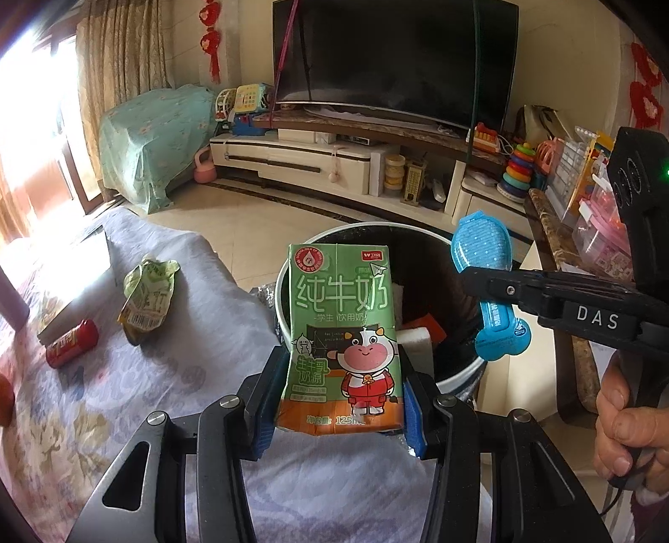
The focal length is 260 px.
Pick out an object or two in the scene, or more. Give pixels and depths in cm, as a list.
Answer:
- trash bin (434, 278): 28.9 cm
- crumpled green wrapper (149, 296): 21.1 cm

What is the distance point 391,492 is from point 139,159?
181.5cm

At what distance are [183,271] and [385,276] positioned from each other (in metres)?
0.240

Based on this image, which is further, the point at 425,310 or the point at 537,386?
the point at 537,386

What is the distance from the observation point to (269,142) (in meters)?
1.257

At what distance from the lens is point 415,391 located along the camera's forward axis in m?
0.080

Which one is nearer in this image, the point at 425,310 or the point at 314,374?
the point at 314,374

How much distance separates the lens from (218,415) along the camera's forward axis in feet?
0.212

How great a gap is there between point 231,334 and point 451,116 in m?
1.175

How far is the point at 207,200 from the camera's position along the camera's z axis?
56.72 inches

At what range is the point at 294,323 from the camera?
104 mm

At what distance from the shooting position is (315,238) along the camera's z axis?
0.893ft

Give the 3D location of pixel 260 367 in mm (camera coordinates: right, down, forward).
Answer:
(-56, 72, 183)

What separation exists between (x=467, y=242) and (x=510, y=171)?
0.941 m

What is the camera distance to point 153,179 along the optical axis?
1.271 meters

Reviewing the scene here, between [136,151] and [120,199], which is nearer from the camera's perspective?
[136,151]

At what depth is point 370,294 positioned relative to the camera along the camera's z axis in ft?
0.366

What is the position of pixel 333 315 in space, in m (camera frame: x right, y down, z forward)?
(-0.001, 0.018, 0.107)
